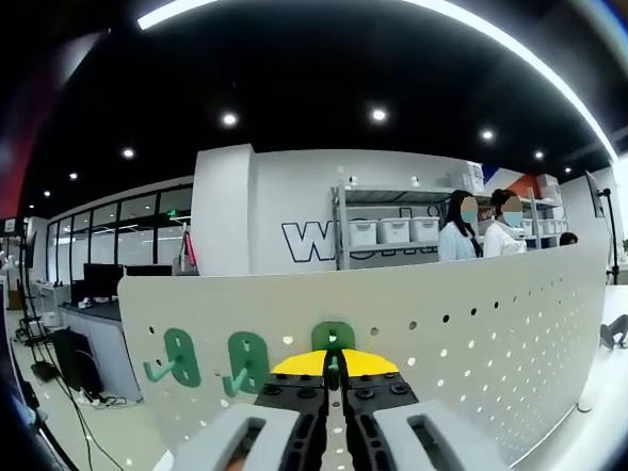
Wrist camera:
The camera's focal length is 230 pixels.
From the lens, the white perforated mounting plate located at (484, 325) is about 122mm away.
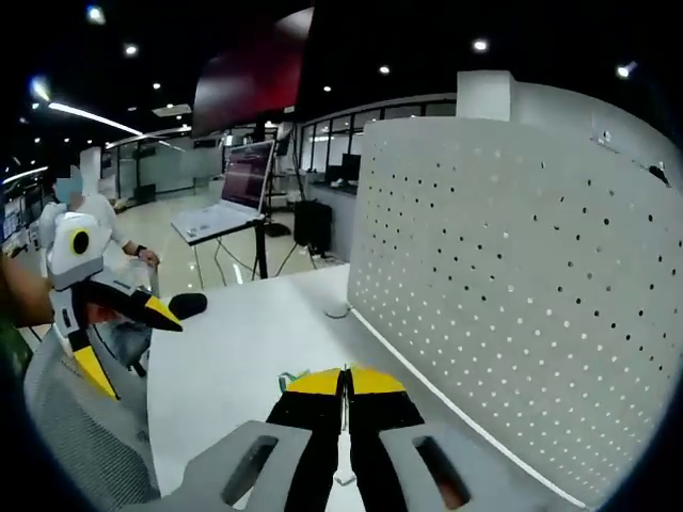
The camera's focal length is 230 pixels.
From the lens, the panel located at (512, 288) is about 185mm away.
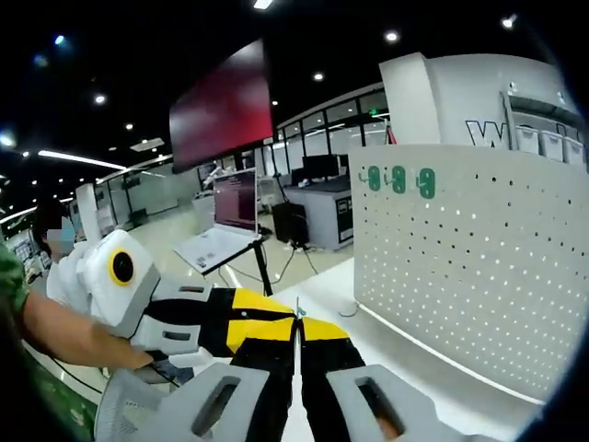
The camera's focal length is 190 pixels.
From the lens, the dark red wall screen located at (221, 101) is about 497mm away.
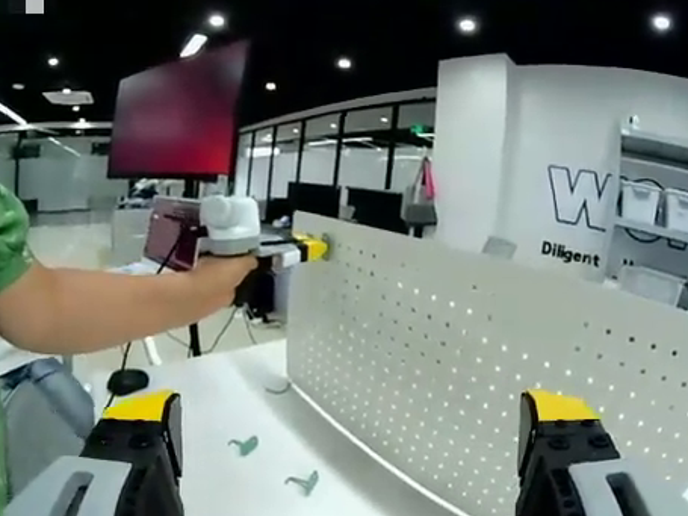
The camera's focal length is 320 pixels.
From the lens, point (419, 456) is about 391mm away.
